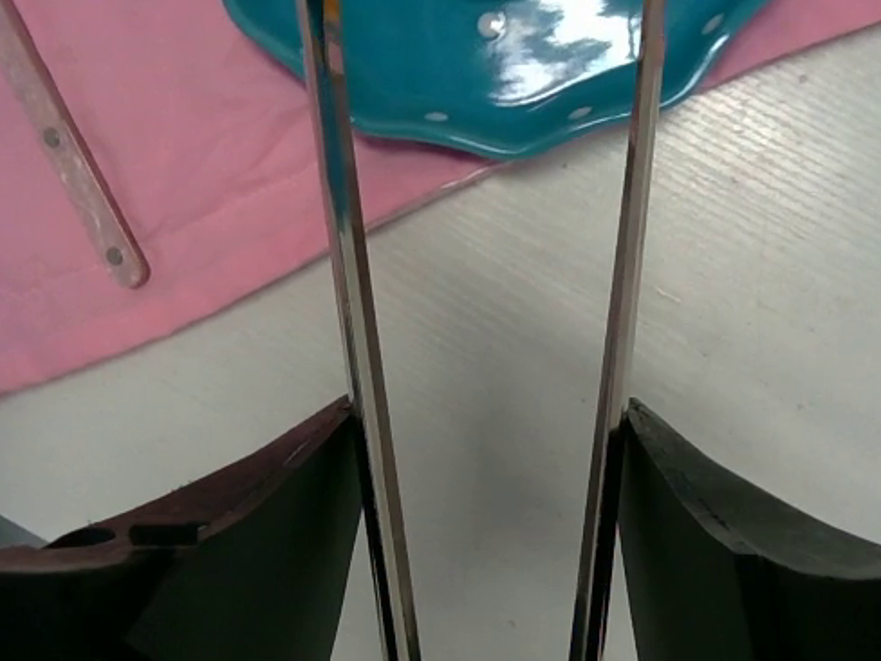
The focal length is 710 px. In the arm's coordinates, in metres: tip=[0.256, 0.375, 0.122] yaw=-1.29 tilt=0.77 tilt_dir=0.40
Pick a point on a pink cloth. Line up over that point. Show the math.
Pink cloth: pixel (197, 127)
Going straight down, the gripper lands at: (537, 345)
Error right in the image ≈ -0.120 m
Error up in the image ≈ 0.076 m
Image right, in the arm's axes = (cos(yaw), sin(yaw)) = (cos(-1.29), sin(-1.29)) = (0.277, -0.961)
Image up, in the arm's axes = (-sin(yaw), cos(yaw)) = (0.961, 0.277)
Move = error right · image right + error up · image up = -0.120 · (0.277, -0.961) + 0.076 · (0.961, 0.277) = (0.040, 0.136) m
Target = tip + move = (0.256, 0.375) + (0.040, 0.136) = (0.296, 0.511) m
Distance to move = √(0.040² + 0.136²) = 0.142 m
Already lined up (within 0.02 m)? 0.142 ≥ 0.02, so no
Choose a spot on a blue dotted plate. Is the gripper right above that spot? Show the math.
Blue dotted plate: pixel (510, 58)
Going straight down, the gripper lands at: (537, 345)
Error right in the image ≈ -0.008 m
Error up in the image ≈ 0.095 m
Image right, in the arm's axes = (cos(yaw), sin(yaw)) = (cos(-1.29), sin(-1.29)) = (0.277, -0.961)
Image up, in the arm's axes = (-sin(yaw), cos(yaw)) = (0.961, 0.277)
Move = error right · image right + error up · image up = -0.008 · (0.277, -0.961) + 0.095 · (0.961, 0.277) = (0.089, 0.034) m
Target = tip + move = (0.256, 0.375) + (0.089, 0.034) = (0.345, 0.409) m
Distance to move = √(0.089² + 0.034²) = 0.095 m
Lined up (within 0.02 m)? 0.095 ≥ 0.02, so no
